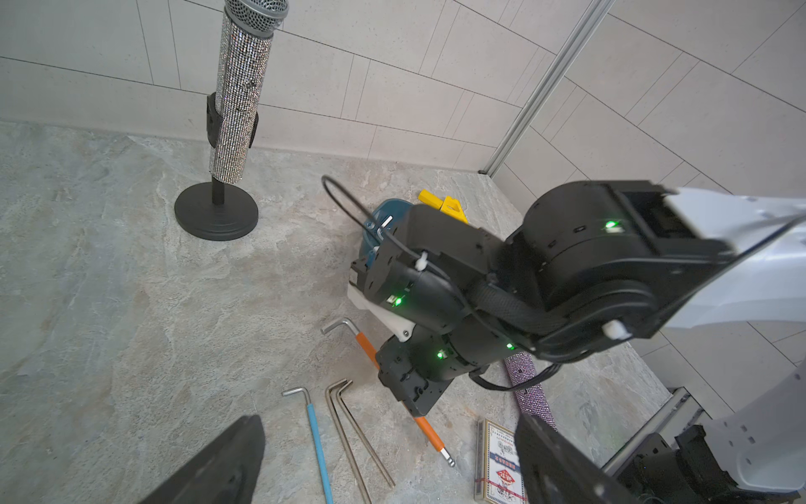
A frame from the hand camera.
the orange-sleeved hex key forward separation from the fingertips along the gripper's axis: 24.7cm
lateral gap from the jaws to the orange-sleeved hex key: left by 6.5cm
